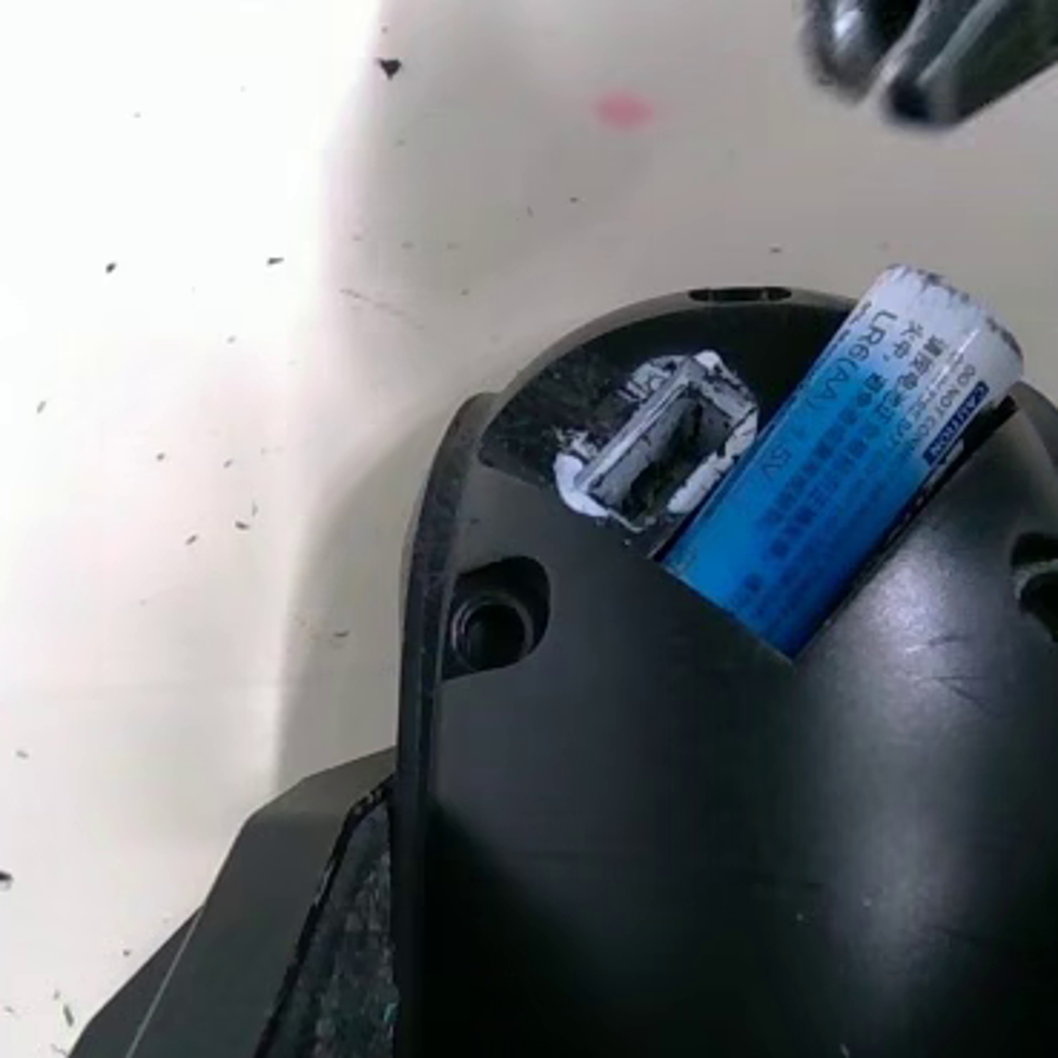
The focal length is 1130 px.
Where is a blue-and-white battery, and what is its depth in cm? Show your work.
Position in the image: (924, 359)
Endpoints: (783, 405), (909, 501)
Size in pixels = √((909 - 783)² + (501 - 405)²) = 158 px
Real size ≈ 1.2 cm
Distance from the camera = focal length × real size / size in pixels = 1130 × 1.2 / 158 = 8.6 cm
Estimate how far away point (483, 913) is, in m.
0.077
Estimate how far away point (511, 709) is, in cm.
8.0
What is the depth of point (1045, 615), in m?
0.085
